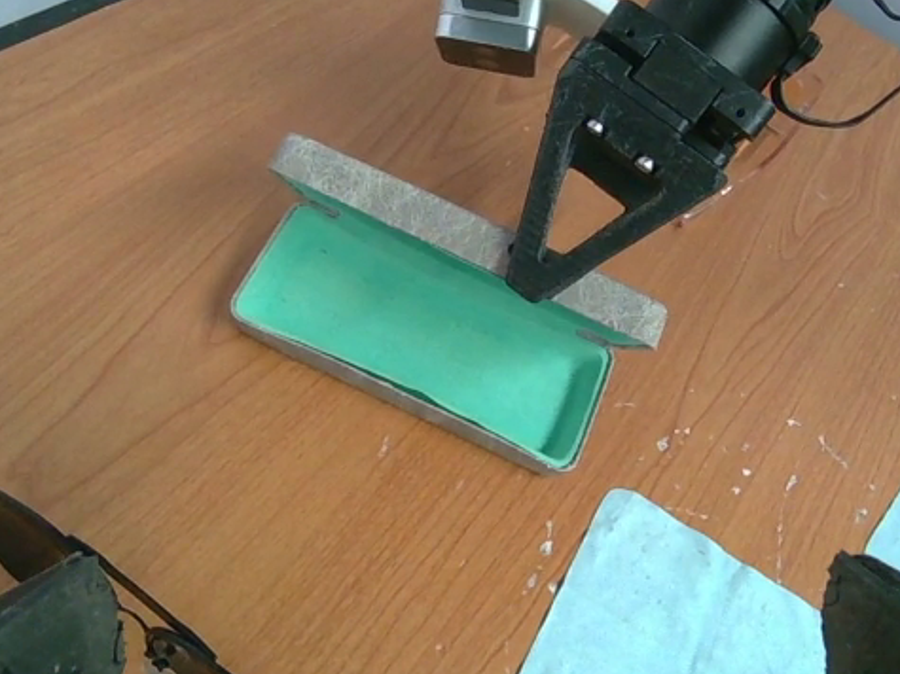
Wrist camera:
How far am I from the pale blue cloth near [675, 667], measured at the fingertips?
I'd put it at 24.0 centimeters.
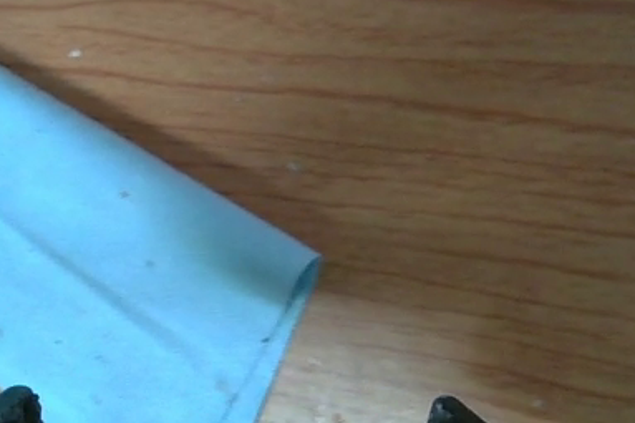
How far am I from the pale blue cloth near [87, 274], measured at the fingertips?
I'd put it at 5.5 centimeters.
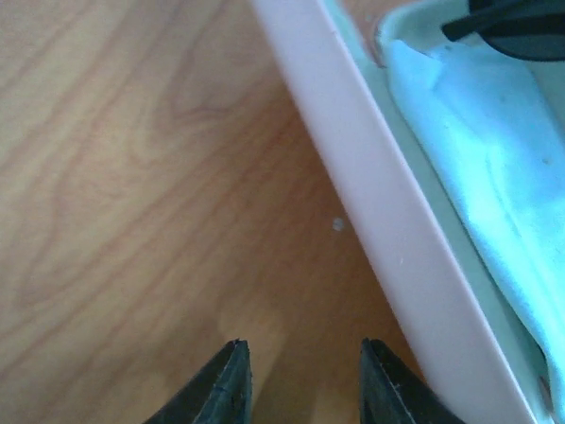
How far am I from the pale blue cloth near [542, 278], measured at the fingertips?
I'd put it at 7.6 centimeters.
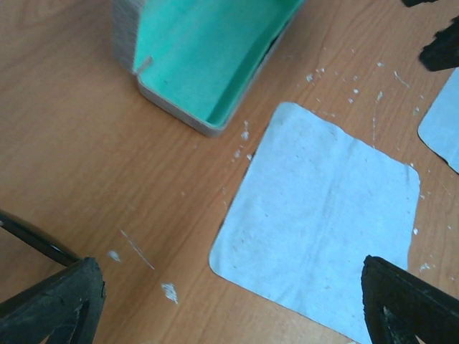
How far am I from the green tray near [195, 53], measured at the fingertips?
I'd put it at 17.4 centimeters.
